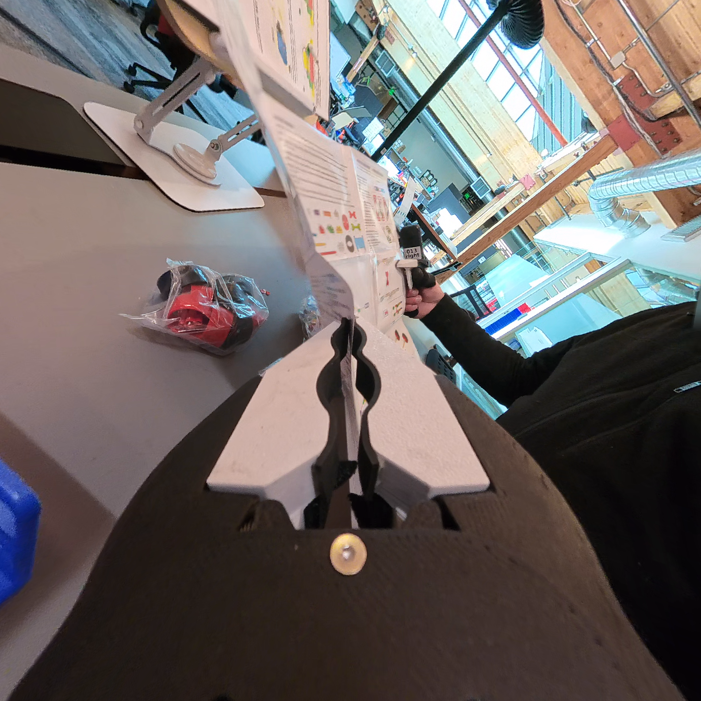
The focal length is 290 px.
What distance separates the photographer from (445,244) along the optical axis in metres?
2.912

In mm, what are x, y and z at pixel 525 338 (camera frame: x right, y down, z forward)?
(2363, -160, 3962)

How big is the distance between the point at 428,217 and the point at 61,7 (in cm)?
344.9

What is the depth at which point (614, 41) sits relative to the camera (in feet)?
9.597

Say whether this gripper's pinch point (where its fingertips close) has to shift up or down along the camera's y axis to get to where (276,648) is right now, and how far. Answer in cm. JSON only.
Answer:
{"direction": "down", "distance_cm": 5.6}

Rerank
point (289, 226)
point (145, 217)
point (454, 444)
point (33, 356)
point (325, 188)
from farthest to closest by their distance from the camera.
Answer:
1. point (289, 226)
2. point (145, 217)
3. point (33, 356)
4. point (325, 188)
5. point (454, 444)

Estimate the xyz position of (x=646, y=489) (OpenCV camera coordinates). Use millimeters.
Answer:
(282, 133, 280)

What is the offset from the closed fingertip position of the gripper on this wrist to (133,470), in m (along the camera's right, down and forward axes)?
(-0.142, 0.094, 0.040)

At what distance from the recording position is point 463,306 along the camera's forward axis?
2.849 meters

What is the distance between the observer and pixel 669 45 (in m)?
2.709

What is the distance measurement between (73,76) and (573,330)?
14.110 feet

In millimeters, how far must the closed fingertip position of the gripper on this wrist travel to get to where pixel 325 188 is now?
74

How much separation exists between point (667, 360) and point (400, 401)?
0.446 m

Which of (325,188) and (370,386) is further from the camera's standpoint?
(325,188)

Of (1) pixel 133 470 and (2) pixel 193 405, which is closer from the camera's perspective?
(1) pixel 133 470

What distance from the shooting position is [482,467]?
0.220ft

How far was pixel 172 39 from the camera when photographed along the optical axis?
2.138 m

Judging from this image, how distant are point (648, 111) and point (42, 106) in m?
4.849

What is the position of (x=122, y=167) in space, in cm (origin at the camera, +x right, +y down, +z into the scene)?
(-27.1, -21.7, 34.9)

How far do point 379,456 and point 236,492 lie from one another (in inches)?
1.28

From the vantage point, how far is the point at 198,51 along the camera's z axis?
11.07 inches

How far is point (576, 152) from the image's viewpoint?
443.0cm

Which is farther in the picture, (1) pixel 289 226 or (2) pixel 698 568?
(1) pixel 289 226

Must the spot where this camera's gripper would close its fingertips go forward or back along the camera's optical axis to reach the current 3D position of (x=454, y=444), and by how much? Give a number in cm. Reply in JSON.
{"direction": "back", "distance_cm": 7.9}

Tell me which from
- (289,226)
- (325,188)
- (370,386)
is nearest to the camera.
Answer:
(370,386)

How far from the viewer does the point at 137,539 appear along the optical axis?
5.5 cm

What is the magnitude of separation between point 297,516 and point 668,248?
15.589 feet
